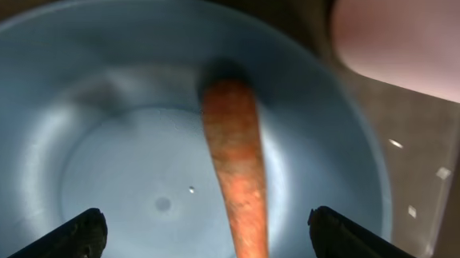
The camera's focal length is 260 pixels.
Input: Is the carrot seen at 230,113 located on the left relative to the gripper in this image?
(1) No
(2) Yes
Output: 1
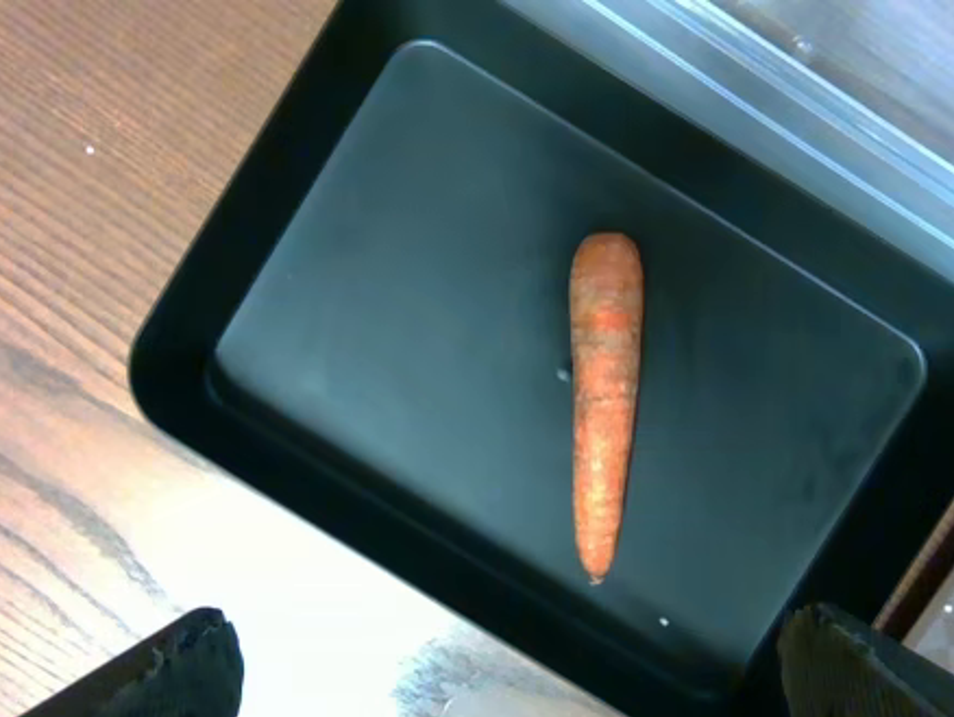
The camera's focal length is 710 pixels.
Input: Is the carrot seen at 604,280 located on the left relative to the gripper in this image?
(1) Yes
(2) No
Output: 2
